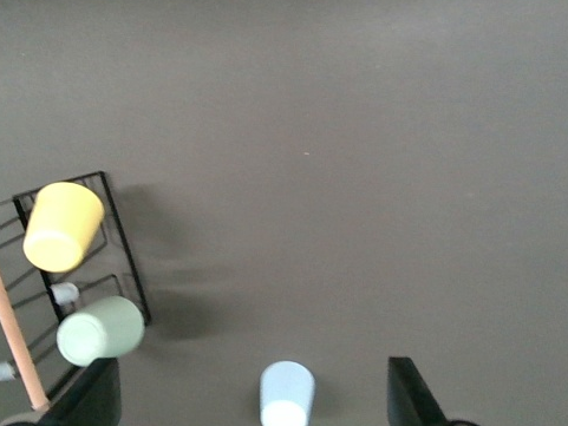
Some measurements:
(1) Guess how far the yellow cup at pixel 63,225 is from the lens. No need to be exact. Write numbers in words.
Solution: Forty-eight centimetres
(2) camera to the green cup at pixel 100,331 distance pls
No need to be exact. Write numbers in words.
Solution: Forty-nine centimetres
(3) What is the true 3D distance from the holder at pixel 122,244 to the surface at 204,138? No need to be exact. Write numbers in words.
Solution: Nineteen centimetres
